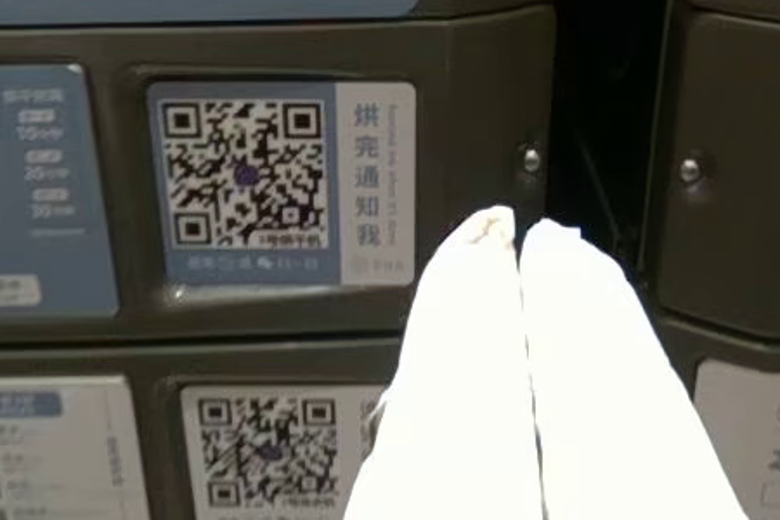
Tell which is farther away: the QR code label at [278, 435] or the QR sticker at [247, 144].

The QR code label.

